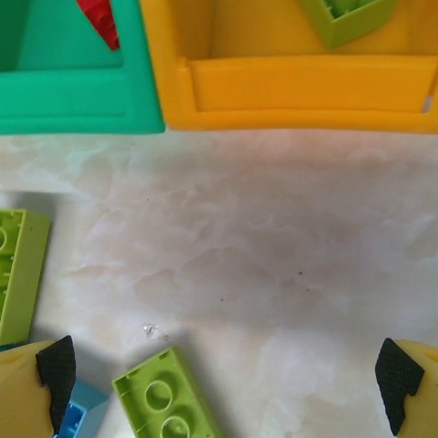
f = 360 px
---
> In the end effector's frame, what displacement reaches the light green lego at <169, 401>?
Left 0.024 m / down 0.067 m / forward 0.039 m.
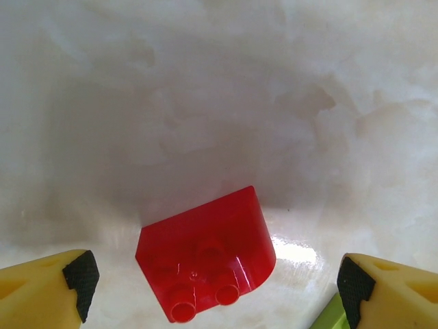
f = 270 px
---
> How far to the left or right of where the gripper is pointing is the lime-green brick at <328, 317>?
Right 0.053 m.
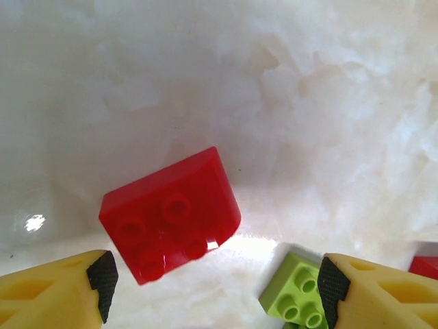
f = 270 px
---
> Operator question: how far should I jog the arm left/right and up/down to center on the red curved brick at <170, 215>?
Left 0.015 m / up 0.018 m.
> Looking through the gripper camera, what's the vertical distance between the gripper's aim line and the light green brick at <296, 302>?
Down 0.047 m.
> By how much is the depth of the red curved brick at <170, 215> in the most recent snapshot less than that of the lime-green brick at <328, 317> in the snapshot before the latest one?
0.037 m.
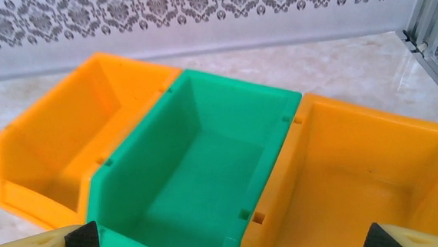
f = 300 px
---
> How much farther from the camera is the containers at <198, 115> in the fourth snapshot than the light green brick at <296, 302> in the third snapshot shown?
0.197 m.
